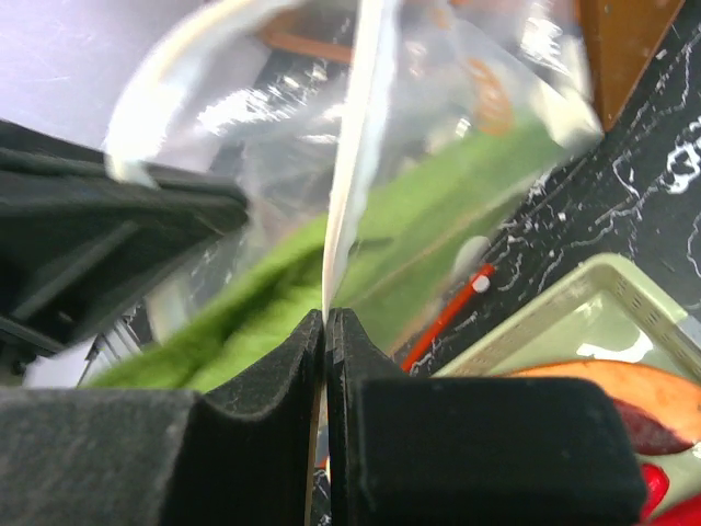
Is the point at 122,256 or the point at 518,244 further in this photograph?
the point at 518,244

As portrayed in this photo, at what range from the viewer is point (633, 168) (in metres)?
0.374

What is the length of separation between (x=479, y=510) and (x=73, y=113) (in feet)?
2.199

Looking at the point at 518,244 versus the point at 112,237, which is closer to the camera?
the point at 112,237

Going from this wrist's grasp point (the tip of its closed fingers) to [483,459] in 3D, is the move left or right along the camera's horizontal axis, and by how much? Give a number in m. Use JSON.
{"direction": "right", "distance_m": 0.018}

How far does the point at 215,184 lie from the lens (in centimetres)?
14.7

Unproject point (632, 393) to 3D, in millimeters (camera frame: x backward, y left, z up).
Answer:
(-317, -209, -94)

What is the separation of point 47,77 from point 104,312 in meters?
0.515

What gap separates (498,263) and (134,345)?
0.588 m

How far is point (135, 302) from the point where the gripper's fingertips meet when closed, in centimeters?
7.0

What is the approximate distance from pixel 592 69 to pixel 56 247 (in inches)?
13.53

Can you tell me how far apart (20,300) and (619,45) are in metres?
0.382

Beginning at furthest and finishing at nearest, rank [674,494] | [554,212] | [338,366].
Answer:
[554,212], [674,494], [338,366]

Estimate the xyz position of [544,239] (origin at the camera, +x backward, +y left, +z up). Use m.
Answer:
(-0.401, -0.181, 0.026)

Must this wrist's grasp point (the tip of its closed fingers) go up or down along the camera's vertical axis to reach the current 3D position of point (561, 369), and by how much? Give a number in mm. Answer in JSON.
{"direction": "down", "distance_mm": 65}

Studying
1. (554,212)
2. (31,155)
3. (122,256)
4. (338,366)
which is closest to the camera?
(338,366)

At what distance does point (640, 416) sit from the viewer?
0.313 meters

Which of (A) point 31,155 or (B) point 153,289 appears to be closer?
(A) point 31,155

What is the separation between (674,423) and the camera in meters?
0.301

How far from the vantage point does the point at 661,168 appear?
0.363 meters

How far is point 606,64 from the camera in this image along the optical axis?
0.304m

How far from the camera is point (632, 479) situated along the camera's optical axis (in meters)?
0.030

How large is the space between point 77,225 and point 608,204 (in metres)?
0.401

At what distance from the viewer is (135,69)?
571mm

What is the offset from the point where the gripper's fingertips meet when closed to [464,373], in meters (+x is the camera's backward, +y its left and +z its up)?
(-0.211, -0.103, -0.072)

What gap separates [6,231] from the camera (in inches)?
4.96

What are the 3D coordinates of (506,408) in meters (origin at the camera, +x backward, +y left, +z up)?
(-0.033, -0.012, -0.011)
